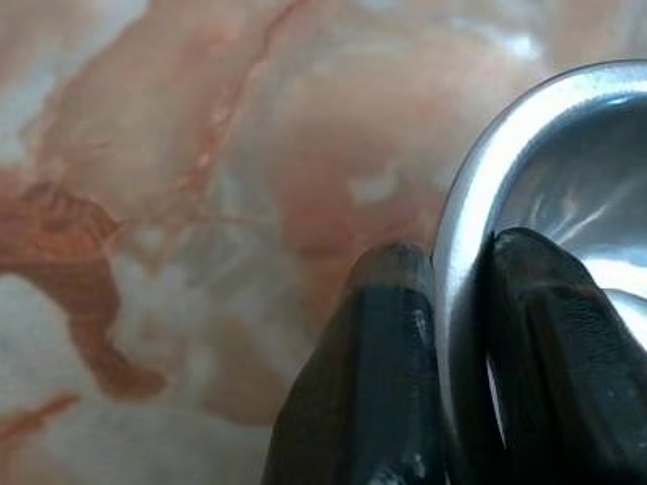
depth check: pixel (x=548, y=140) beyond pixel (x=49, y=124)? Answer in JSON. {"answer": false}
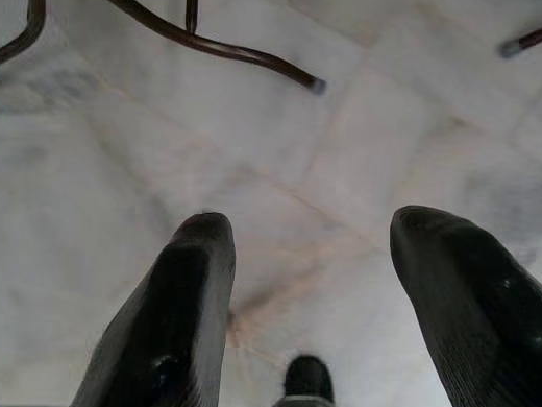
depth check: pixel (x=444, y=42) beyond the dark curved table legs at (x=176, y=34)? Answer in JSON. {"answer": true}
